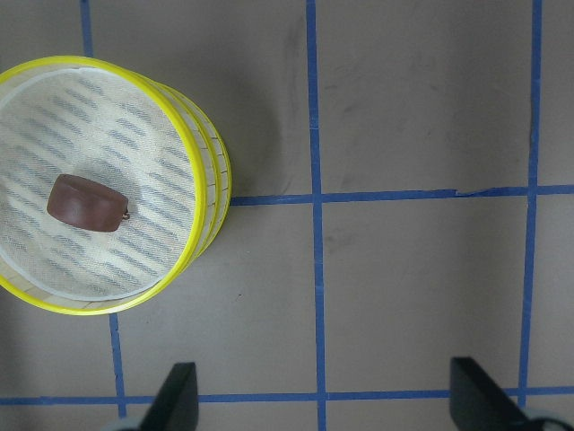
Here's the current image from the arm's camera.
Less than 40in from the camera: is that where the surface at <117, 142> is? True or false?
True.

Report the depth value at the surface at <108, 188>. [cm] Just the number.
37.2

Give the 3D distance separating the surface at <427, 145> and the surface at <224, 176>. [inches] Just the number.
8.7

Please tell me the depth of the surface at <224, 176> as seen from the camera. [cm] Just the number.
43.0

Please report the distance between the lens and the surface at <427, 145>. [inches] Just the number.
17.8

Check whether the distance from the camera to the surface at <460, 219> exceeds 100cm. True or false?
False.

